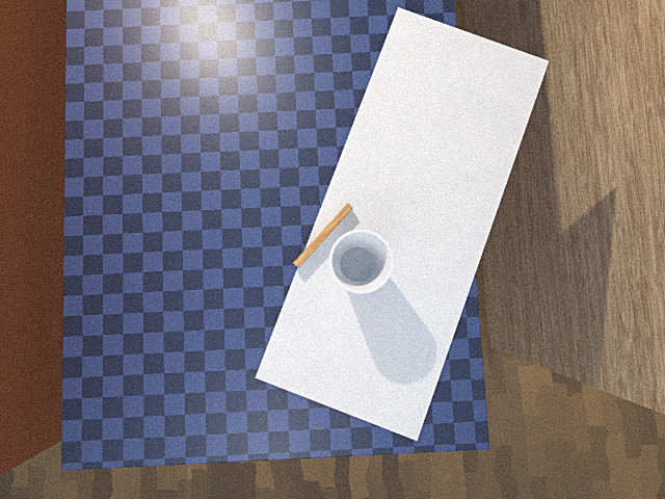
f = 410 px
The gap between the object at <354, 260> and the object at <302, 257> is 0.028 m.
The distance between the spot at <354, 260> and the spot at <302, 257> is 0.073 m.
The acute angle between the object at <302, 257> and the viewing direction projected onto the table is 42°.
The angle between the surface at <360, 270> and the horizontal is 0°.
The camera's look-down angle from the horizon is 85°.
